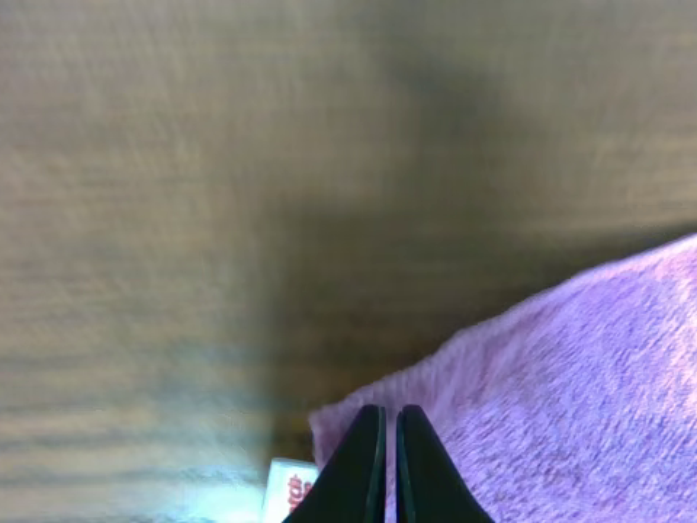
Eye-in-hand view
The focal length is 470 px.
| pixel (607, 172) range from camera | 14.2 cm. |
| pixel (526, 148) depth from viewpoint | 14.3 cm. |
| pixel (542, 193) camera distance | 14.1 cm. |
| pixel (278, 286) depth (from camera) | 13.8 cm. |
